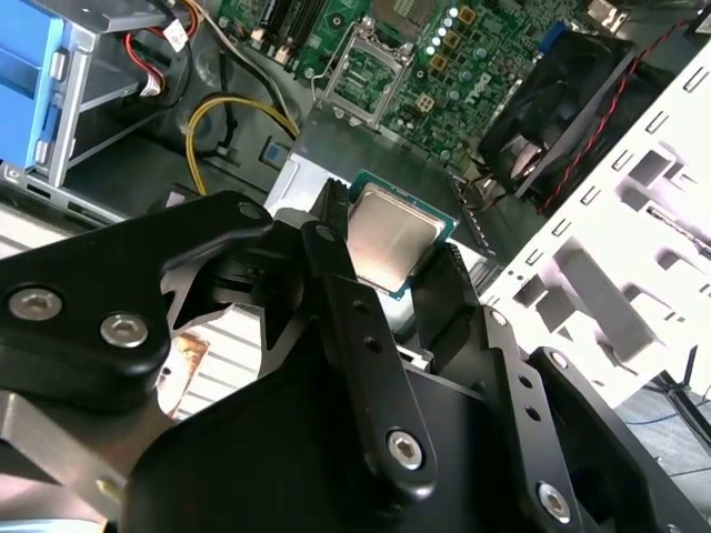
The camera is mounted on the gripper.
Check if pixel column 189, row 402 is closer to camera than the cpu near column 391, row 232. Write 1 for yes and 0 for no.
0
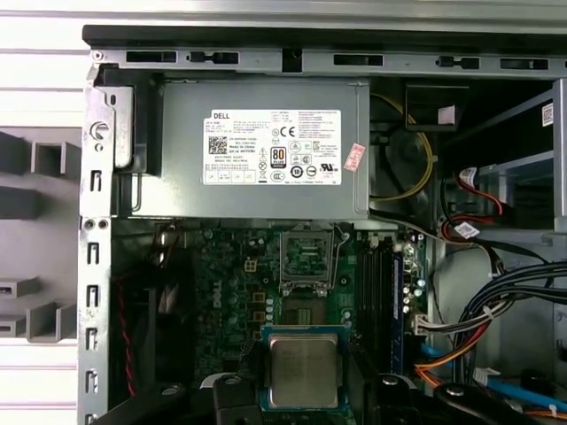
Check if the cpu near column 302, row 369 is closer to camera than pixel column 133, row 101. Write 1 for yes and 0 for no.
1
